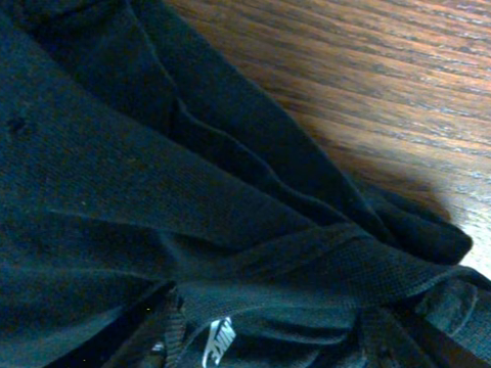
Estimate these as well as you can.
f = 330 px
(1) Under 3 in from my fingertips to the fabric at (142, 179)? Write 1 for yes and 0 for no.
Solution: 1
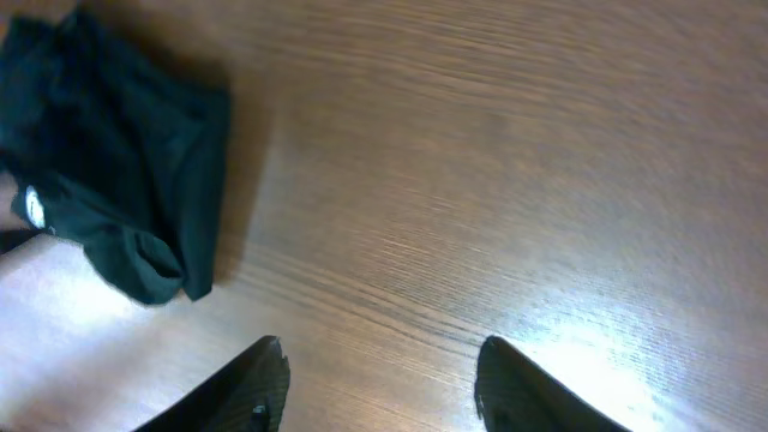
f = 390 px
(2) Under 8 in from my fingertips to the dark cloth at (113, 130)? Write 1 for yes and 0 for no.
Solution: 0
